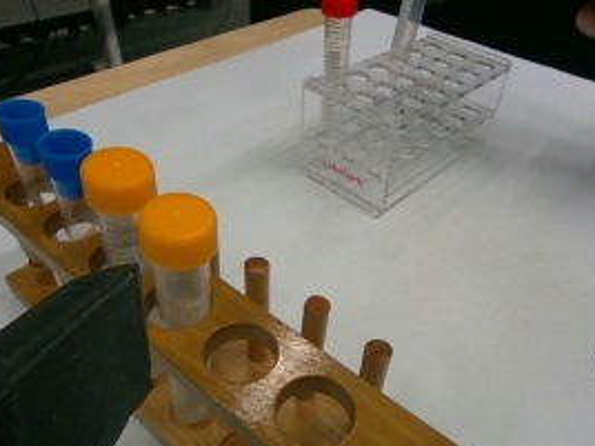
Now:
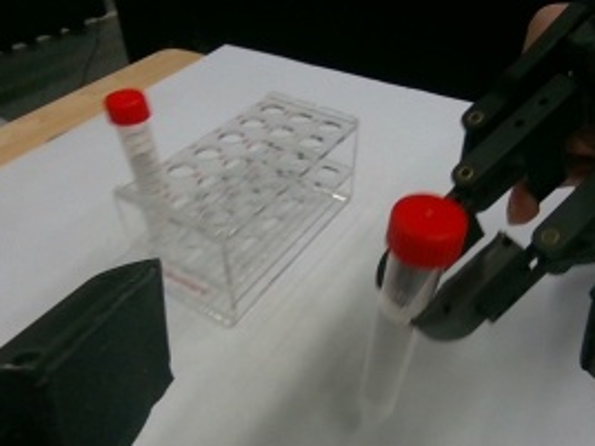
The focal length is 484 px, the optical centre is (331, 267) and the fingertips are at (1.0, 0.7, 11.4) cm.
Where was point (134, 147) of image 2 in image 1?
[330, 44]
